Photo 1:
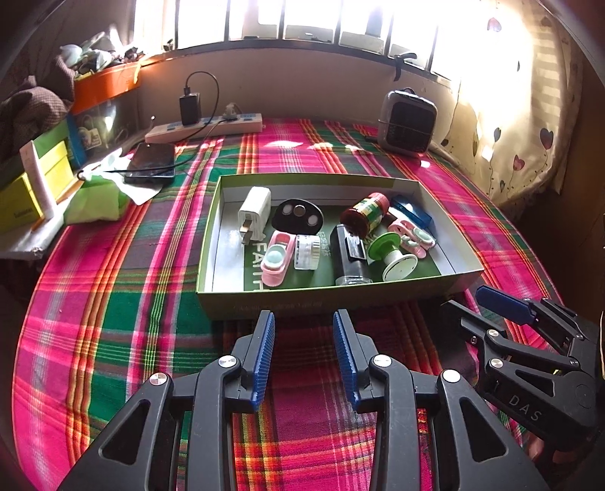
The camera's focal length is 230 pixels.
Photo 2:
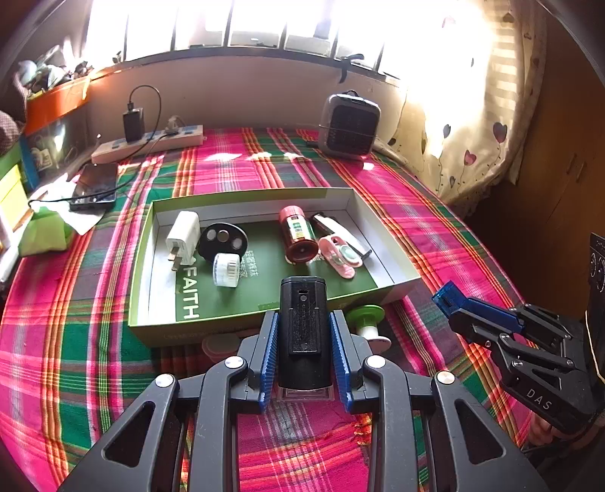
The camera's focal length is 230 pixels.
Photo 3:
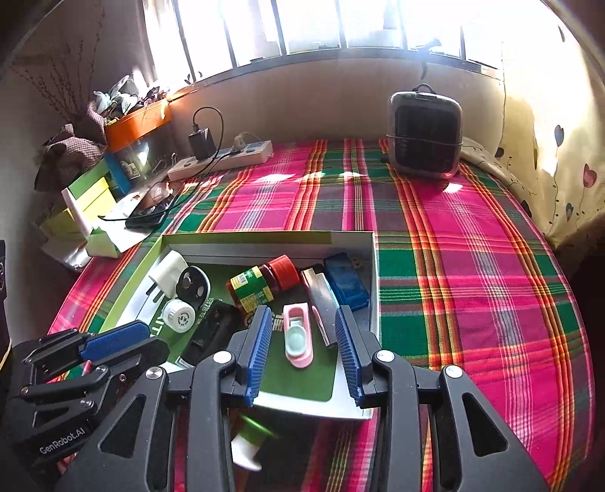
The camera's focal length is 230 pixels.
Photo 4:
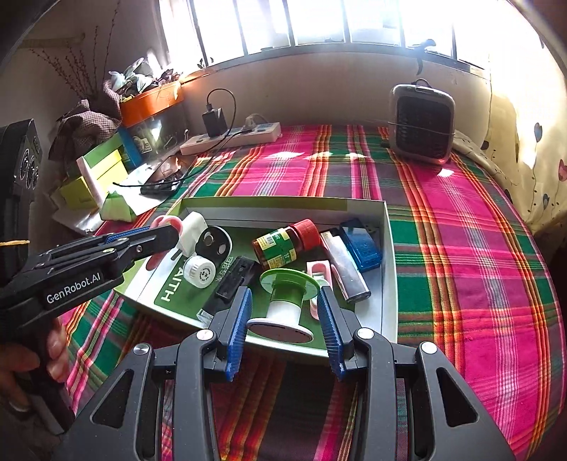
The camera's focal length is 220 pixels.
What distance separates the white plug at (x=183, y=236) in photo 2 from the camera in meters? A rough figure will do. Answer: 0.18
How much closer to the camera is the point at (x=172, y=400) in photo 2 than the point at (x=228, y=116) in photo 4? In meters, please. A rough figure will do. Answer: 0.52
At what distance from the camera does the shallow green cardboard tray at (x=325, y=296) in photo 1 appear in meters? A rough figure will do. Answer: 0.15
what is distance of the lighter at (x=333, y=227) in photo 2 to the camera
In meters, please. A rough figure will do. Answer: 0.26
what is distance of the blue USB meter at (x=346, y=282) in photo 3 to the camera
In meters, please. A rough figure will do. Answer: 0.18
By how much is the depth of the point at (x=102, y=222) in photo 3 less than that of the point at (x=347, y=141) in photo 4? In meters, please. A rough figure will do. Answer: 0.12
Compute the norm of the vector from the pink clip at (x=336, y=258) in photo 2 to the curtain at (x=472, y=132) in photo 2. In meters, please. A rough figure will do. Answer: 0.65
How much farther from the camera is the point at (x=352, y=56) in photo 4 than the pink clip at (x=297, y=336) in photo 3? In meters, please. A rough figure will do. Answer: 0.22
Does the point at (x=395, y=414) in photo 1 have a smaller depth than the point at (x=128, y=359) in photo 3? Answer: yep
